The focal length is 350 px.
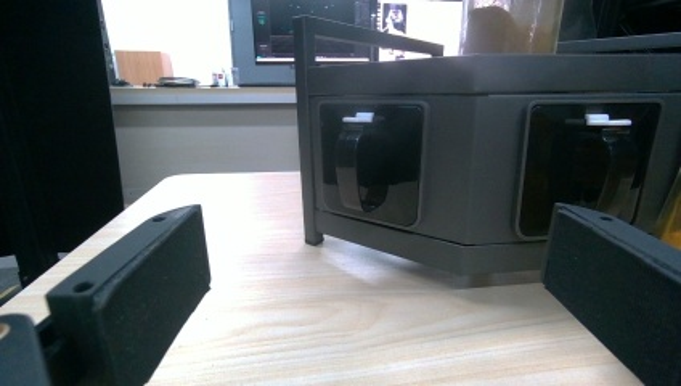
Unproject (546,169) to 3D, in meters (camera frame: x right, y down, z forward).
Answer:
(0.110, -0.013, 0.185)

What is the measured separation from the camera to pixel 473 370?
147 millimetres

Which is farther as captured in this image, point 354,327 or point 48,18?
point 48,18

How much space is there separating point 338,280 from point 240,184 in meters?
0.27

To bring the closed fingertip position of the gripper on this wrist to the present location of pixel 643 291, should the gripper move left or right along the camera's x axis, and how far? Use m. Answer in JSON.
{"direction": "right", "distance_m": 0.048}

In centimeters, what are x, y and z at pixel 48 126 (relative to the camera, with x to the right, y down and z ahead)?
(-91.6, -21.3, 108.9)

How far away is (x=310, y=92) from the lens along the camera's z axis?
0.760 ft

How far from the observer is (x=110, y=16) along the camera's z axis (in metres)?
3.32

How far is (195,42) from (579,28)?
3253 millimetres

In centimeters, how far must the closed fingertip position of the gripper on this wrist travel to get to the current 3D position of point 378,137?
9.4

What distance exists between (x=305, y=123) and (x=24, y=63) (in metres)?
1.27

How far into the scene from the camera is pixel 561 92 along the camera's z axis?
17.9 cm

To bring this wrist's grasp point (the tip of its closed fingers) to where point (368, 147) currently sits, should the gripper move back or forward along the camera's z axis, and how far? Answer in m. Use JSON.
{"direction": "forward", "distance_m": 0.083}

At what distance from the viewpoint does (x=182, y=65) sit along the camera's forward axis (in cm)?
348.3

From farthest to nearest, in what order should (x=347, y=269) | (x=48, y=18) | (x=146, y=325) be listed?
(x=48, y=18)
(x=347, y=269)
(x=146, y=325)

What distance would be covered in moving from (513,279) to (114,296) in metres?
0.22

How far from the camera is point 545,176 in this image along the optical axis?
18.6 cm

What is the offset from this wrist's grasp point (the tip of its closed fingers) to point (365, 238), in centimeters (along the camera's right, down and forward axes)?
(0.7, 2.2, 11.9)

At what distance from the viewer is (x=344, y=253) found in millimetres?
255

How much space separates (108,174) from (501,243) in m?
1.30

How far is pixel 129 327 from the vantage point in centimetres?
6.9

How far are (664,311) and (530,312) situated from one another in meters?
0.14

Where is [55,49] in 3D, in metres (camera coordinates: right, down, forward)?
(-0.881, -0.448, 1.071)

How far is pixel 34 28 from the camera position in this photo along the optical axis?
40.84 inches

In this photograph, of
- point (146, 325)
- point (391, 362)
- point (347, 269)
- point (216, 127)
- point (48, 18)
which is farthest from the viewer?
point (216, 127)

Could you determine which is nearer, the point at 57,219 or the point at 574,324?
the point at 574,324

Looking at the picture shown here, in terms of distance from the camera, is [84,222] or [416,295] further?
[84,222]
